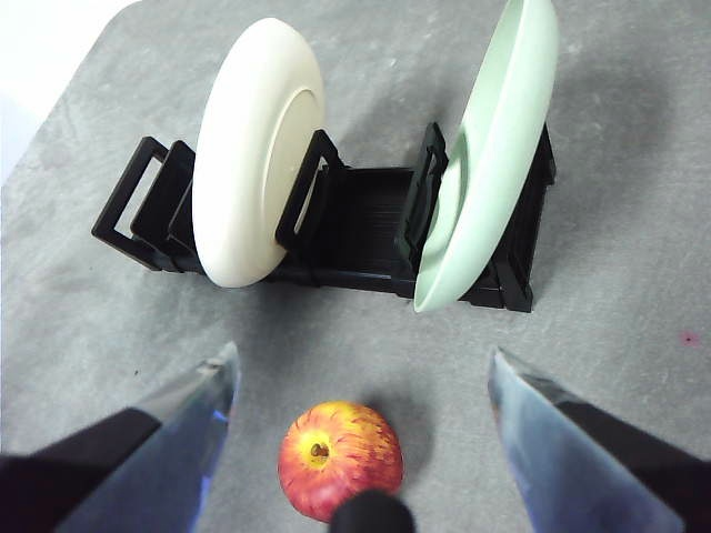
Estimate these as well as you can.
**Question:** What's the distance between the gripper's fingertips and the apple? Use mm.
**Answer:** 175

